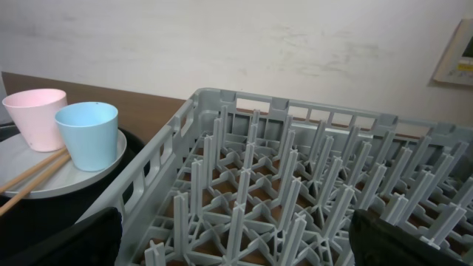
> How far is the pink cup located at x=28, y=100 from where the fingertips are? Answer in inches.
Looks like 17.3 inches.
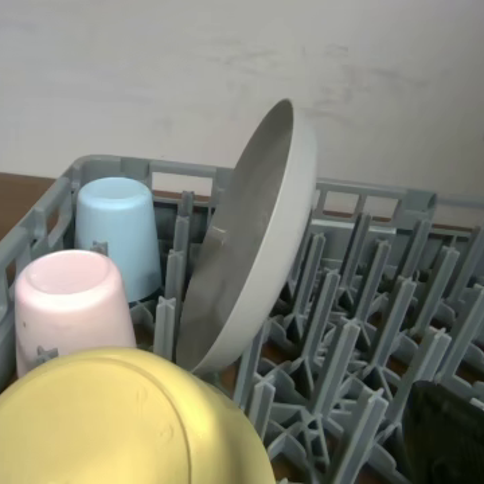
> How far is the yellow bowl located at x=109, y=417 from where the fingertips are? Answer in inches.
Looks like 2.4 inches.
